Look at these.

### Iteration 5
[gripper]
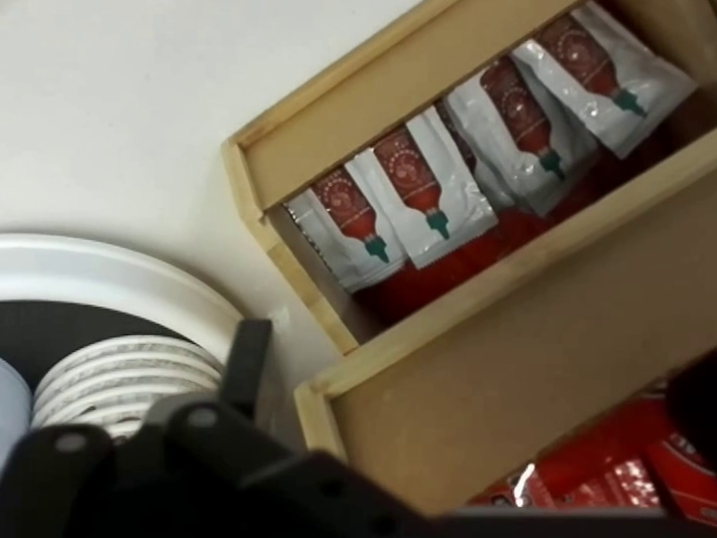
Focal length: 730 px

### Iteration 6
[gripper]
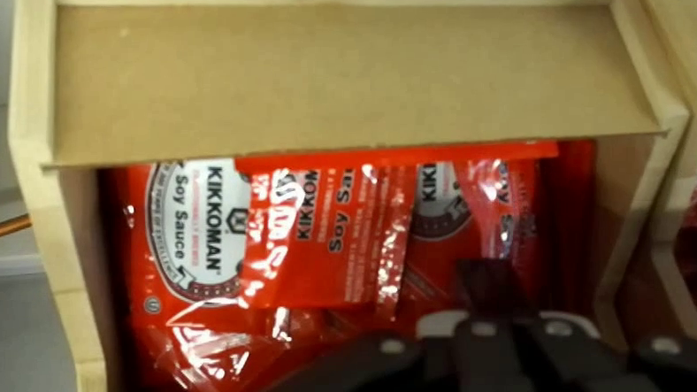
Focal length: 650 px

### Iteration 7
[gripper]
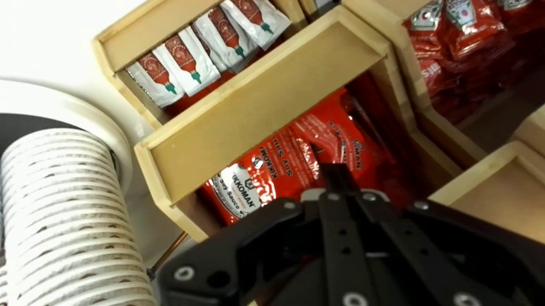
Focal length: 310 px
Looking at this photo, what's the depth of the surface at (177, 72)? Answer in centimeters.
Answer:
28.5
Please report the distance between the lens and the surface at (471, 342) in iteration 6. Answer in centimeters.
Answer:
12.0
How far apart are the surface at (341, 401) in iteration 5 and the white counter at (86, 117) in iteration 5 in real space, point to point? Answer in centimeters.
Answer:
15.1
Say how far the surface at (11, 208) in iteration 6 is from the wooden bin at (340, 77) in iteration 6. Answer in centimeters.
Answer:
27.2
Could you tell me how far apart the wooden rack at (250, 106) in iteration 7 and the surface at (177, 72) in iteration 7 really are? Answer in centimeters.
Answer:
13.0
